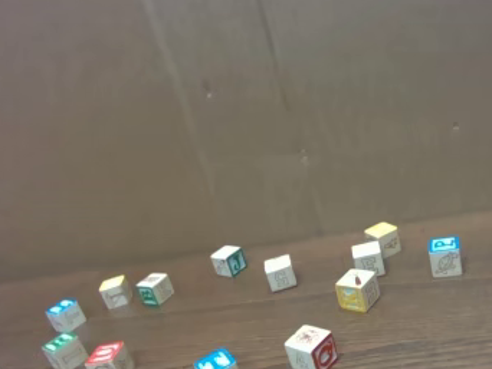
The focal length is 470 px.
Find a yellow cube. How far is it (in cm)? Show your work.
Pixel: (356, 287)
Opposite edges: (337, 290), (379, 290)
Span in pixels = 379 - 337 = 42 px
Physical span ≈ 4.1 cm
Depth = focal length · physical span / span in pixels = 470 · 4.1 / 42 = 45.9 cm
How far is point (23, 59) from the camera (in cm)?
65.2
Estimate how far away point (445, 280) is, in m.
0.470
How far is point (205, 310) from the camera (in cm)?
54.5
